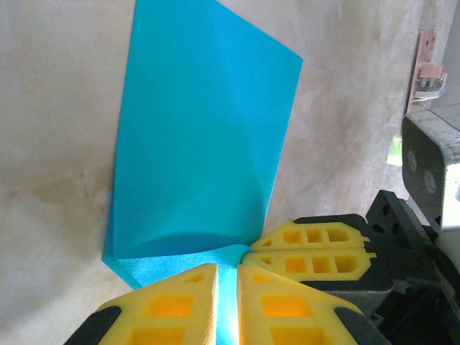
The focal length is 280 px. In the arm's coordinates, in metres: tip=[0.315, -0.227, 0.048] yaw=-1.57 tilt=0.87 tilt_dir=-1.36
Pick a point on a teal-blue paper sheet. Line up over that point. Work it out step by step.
Teal-blue paper sheet: pixel (211, 82)
Spot straight below the gripper: (165, 243)
Gap right in the image: about 0.025 m
Gap up in the image: about 0.063 m
Image right, in the arm's axes = (cos(yaw), sin(yaw)) = (cos(-1.57), sin(-1.57)) = (0.001, -1.000)
Image up, in the arm's axes = (-sin(yaw), cos(yaw)) = (1.000, 0.001)
Move = gap right * image right + gap up * image up = 0.025 * (0.001, -1.000) + 0.063 * (1.000, 0.001) = (0.063, -0.025) m
Goal = tip + move = (0.315, -0.227) + (0.063, -0.025) = (0.378, -0.252) m
Length of the move = sqrt(0.063^2 + (-0.025)^2) = 0.068 m
Lined up already (within 0.02 m)? 0.068 >= 0.02, so no
